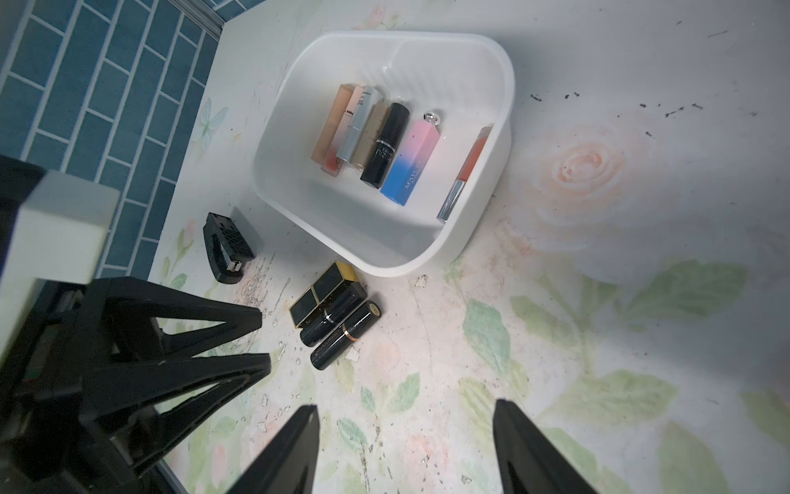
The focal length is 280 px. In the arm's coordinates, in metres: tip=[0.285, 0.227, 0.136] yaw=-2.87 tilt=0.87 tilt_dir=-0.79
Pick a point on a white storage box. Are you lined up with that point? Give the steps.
White storage box: pixel (434, 71)
Going straight down, the gripper lands at: (488, 375)
Gap right in the image ≈ -0.017 m
Gap up in the image ≈ 0.225 m
Image right, in the arm's axes = (cos(yaw), sin(yaw)) = (cos(-2.87), sin(-2.87)) = (-0.963, -0.268)
Image up, in the arm's axes = (-sin(yaw), cos(yaw)) = (0.268, -0.963)
Move = gap right × image right + gap up × image up = -0.017 × (-0.963, -0.268) + 0.225 × (0.268, -0.963) = (0.077, -0.212) m
Goal = tip + move = (0.285, 0.227) + (0.077, -0.212) = (0.362, 0.015) m
Length of the move = √(0.077² + (-0.212)²) = 0.226 m
Lined up (within 0.02 m)? 0.226 ≥ 0.02, so no
